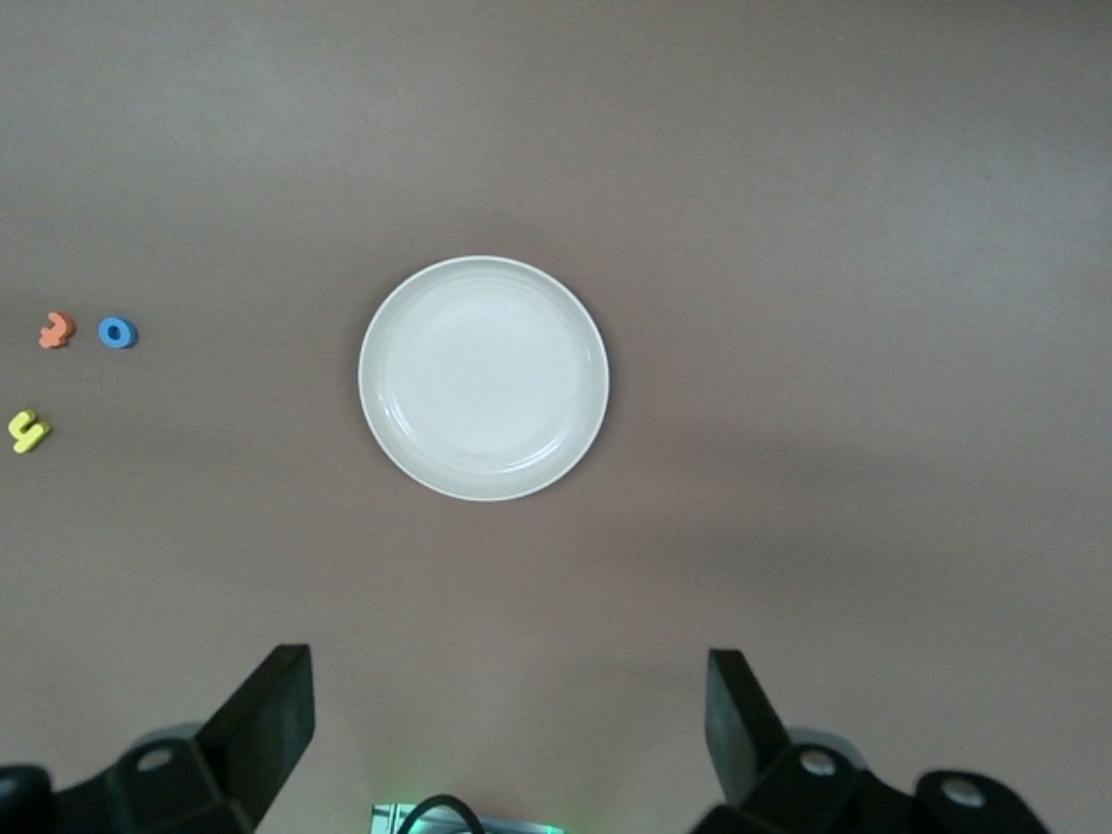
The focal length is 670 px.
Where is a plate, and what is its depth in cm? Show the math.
Location: (483, 374)
Edge pixels: (358, 377), (607, 377)
Apparent size = 607 - 358 = 249 px
True size ≈ 19.8 cm
Depth = focal length × true size / apparent size = 670 × 19.8 / 249 = 53.3 cm
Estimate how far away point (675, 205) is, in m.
0.526
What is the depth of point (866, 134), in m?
0.514
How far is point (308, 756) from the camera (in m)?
0.652
